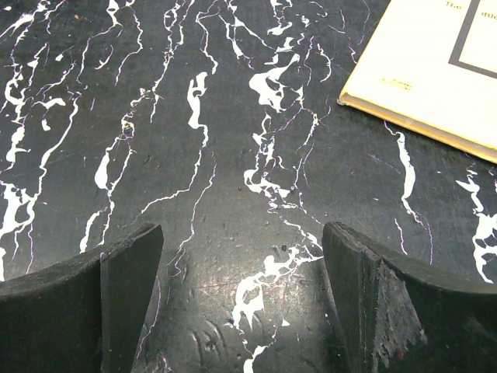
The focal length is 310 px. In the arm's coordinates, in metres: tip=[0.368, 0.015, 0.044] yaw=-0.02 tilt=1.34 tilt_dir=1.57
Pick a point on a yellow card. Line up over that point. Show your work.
Yellow card: at (435, 63)
Spot straight below the gripper: (237, 242)
Offset right in the image: about 0.139 m
Offset up in the image: about 0.120 m
Image right, in the arm's axes = (cos(yaw), sin(yaw)) = (cos(-0.02), sin(-0.02)) = (1.000, -0.020)
Image up, in the arm's axes = (-sin(yaw), cos(yaw)) = (0.020, 1.000)
Move = offset right * image right + offset up * image up = 0.139 * (1.000, -0.020) + 0.120 * (0.020, 1.000) = (0.141, 0.117) m
New position = tip + move = (0.368, 0.015) + (0.141, 0.117) = (0.509, 0.132) m
Length of the move = sqrt(0.141^2 + 0.117^2) = 0.183 m
Lined up before the move (within 0.02 m)? 0.183 >= 0.02, so no
